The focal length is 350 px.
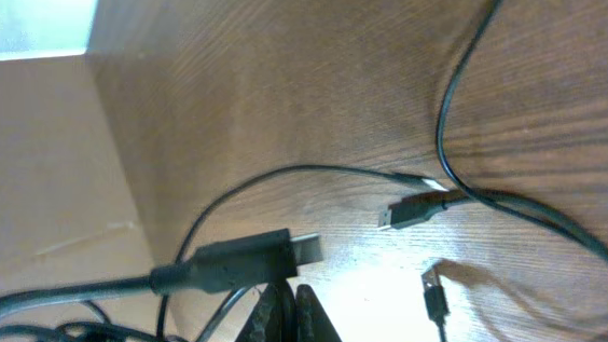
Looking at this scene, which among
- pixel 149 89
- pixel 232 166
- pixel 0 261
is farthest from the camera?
pixel 0 261

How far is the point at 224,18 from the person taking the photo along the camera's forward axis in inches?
12.80

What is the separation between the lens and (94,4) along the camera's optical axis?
63.7cm

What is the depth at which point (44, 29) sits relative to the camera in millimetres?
667

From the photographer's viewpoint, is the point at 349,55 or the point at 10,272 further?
the point at 10,272

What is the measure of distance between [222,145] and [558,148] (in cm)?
31.7

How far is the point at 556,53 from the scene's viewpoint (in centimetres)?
14.7

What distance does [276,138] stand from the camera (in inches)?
12.36

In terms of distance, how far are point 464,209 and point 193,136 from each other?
0.352 metres

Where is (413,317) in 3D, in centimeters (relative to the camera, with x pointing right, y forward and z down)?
(7.7, 24.8, 10.3)

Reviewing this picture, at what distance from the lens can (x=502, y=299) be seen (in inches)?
7.65

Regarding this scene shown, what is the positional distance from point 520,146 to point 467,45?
54 mm

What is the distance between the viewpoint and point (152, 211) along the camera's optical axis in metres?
0.722

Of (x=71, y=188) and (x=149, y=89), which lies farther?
(x=71, y=188)

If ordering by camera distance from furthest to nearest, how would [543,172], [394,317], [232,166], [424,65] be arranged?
[232,166] → [394,317] → [424,65] → [543,172]

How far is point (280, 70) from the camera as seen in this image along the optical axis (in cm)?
28.4

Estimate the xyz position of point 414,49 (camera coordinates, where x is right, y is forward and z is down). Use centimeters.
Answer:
(6.0, 19.3, -6.7)

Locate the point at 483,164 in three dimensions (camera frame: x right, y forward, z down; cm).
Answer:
(9.2, 18.2, -0.3)

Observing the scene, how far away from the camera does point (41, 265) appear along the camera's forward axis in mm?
705

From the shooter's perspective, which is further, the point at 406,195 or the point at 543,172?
the point at 406,195

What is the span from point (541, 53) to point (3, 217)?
2.937ft

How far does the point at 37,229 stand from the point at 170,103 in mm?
485

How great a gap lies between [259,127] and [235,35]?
8.7cm
